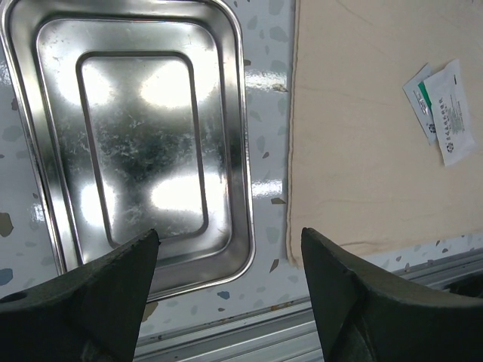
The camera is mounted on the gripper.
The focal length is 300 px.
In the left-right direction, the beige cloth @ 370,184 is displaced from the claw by 16.2 cm right.
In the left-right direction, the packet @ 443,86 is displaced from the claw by 25.5 cm right.
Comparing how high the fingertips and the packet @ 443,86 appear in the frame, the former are lower.
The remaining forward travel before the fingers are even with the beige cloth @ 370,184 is 15.9 cm.
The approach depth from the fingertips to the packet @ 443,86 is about 24.9 cm.
